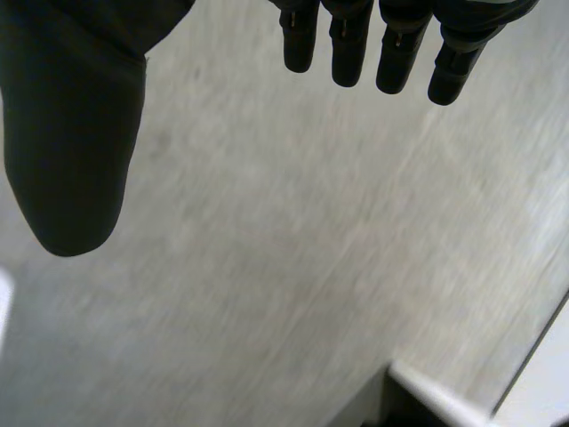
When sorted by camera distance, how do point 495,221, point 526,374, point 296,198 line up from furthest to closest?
point 526,374 → point 495,221 → point 296,198

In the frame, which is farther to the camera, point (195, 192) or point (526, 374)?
point (526, 374)

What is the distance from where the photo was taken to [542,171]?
3.983 ft

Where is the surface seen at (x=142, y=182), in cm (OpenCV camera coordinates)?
(-21.4, -4.3, 53.9)

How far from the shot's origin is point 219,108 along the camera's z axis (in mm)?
565

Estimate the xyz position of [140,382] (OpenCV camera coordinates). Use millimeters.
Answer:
(-262, 317, 643)

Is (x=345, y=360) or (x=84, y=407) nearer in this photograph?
(x=84, y=407)

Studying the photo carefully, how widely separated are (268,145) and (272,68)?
0.429ft

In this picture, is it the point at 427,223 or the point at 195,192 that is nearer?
the point at 195,192

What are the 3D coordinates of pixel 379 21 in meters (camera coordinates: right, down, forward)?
(0.189, -0.366, 0.674)

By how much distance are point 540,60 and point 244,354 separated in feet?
3.744

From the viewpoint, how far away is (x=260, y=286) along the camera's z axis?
72.1 cm

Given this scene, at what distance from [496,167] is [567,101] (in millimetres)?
392

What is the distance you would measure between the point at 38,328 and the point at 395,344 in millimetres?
918

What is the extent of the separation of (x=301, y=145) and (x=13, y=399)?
0.629 metres

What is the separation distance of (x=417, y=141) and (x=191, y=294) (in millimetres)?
615

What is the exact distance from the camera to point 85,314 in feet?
1.818

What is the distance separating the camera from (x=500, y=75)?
0.925 m

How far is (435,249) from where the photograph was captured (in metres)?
1.010

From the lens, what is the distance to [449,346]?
4.115ft

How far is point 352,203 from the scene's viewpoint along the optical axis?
784mm

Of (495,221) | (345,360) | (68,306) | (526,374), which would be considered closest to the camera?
(68,306)

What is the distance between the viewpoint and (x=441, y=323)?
1.168 meters
